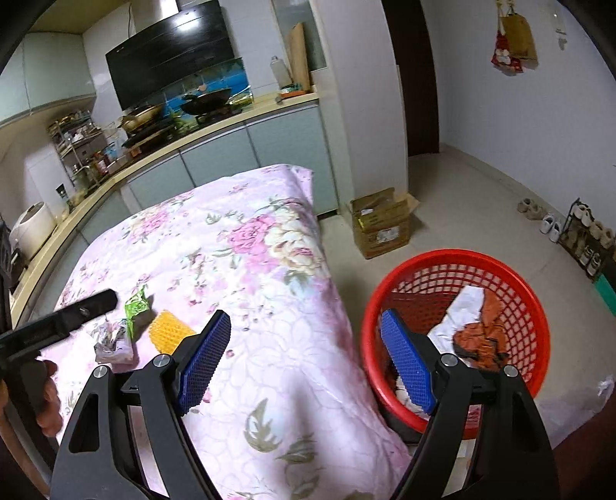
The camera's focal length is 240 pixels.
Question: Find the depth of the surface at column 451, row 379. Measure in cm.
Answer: 5.9

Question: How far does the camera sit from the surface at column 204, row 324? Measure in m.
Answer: 0.224

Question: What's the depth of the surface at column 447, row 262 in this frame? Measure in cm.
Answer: 24.4

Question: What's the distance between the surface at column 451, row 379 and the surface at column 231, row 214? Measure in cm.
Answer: 37.9

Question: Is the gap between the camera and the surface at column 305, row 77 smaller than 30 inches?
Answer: no

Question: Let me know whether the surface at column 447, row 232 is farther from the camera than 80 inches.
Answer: no

